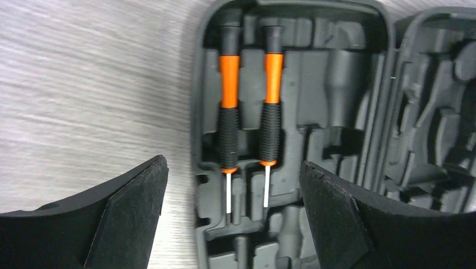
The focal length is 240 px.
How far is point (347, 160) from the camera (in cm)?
19.9
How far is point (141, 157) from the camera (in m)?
0.172
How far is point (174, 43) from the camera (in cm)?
15.8
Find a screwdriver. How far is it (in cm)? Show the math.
Location: (270, 128)
Edge pixels: (267, 207), (274, 26)
Apparent size = sqrt((274 - 267)**2 + (207 - 26)**2) = 181 px
True size ~ 13.1 cm
Depth = focal length * true size / apparent size = 240 * 13.1 / 181 = 17.4 cm
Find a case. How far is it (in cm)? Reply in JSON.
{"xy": [377, 103], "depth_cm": 19.6}
